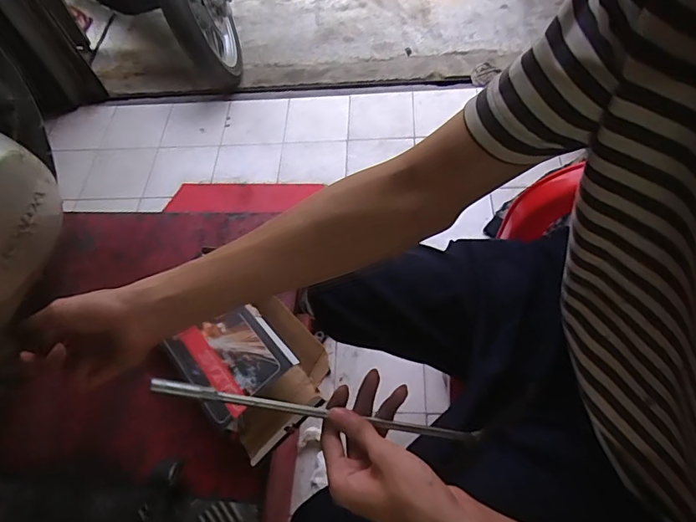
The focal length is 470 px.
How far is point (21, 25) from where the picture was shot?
134.9 cm

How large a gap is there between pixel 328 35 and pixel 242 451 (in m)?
1.724

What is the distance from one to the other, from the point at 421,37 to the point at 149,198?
1183mm

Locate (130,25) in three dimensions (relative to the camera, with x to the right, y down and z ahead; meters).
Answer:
(-0.925, -1.004, 1.986)

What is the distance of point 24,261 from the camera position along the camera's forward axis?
1.296ft

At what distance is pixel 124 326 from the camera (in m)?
0.397

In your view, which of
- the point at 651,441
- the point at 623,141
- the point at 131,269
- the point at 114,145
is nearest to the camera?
the point at 623,141

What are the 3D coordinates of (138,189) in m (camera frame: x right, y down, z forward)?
(-0.634, -0.216, 1.410)

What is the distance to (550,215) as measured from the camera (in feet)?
2.022

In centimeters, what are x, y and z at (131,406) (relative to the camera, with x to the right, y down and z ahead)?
(-26.9, 18.1, 58.0)

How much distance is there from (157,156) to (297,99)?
1.606 ft

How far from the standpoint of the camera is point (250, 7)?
2.041 m

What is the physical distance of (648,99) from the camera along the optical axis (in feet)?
0.841

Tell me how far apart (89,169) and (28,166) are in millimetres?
1198

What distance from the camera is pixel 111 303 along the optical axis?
394mm

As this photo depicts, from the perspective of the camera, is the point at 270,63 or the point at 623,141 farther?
the point at 270,63

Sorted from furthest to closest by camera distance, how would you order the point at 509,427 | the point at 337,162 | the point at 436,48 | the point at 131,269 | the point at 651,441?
the point at 436,48
the point at 337,162
the point at 131,269
the point at 509,427
the point at 651,441

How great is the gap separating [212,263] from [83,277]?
0.385 m

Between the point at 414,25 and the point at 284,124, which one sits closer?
the point at 284,124

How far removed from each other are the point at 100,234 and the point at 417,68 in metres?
1.328

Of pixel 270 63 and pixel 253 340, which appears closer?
pixel 253 340

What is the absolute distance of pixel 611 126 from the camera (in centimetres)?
27.8

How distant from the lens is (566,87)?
0.886ft
